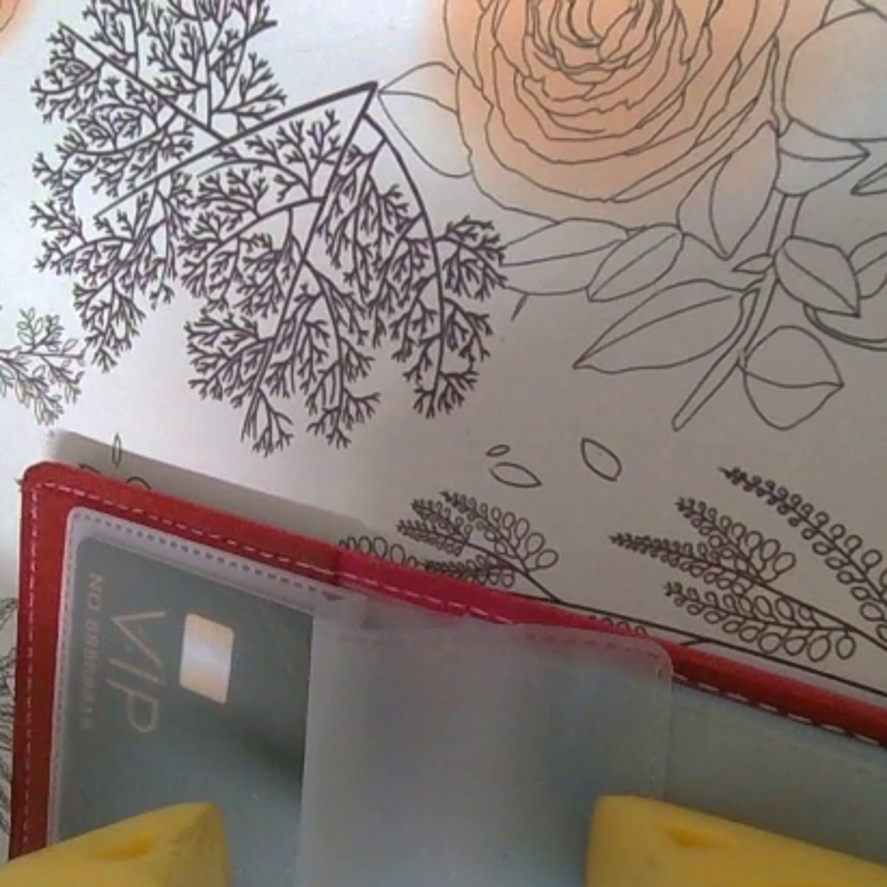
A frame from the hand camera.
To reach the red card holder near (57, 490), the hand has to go left.
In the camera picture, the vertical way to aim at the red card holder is up.
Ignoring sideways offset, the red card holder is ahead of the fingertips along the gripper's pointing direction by 50 millimeters.
